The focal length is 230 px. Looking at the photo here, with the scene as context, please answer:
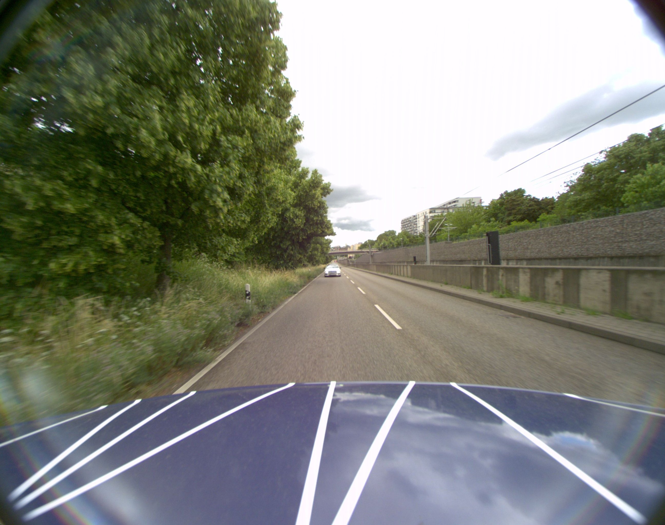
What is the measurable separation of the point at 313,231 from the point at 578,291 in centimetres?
1494

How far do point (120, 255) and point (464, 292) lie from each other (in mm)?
11343

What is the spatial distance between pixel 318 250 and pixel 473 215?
3631 centimetres

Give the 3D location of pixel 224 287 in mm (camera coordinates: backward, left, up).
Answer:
(-9690, 4550, -937)

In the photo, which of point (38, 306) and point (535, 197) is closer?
point (38, 306)

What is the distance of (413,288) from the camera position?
13.8 m

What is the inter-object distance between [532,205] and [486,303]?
48.5 meters

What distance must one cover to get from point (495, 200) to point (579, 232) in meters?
46.2

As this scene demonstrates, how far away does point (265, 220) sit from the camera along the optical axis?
7.81 meters

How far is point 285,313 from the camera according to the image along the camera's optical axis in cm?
803

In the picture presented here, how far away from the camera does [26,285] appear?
11.5 feet

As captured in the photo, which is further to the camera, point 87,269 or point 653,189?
point 653,189

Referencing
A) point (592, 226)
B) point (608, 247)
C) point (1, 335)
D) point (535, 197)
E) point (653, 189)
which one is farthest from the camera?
point (535, 197)

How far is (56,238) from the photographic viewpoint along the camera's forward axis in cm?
384

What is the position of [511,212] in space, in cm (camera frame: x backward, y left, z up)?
(-4647, -3538, 1041)

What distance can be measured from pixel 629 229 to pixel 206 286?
20.5m

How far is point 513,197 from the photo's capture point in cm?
4580

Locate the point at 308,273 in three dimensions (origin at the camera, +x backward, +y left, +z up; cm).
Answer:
(-2403, 258, -82)

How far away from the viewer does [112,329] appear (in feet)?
15.4

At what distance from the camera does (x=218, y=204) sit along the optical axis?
4507 mm

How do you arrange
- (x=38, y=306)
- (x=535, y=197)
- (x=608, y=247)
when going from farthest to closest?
1. (x=535, y=197)
2. (x=608, y=247)
3. (x=38, y=306)

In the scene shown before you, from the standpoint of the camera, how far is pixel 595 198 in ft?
81.9

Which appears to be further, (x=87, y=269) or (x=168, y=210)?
(x=168, y=210)
